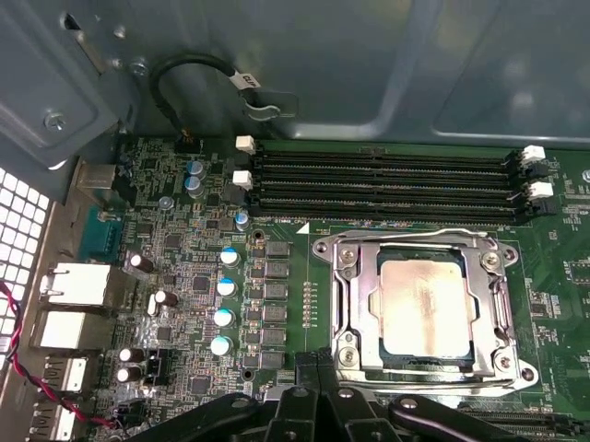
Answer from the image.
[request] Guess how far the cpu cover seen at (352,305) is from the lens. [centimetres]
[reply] 16.9 centimetres
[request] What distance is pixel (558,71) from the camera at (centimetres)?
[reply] 15.2 centimetres
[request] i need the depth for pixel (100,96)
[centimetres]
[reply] 14.0 centimetres
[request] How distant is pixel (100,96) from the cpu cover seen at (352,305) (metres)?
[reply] 0.136 metres
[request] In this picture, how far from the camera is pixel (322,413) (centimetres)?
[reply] 10.9 centimetres
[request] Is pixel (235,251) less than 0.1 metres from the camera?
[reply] No
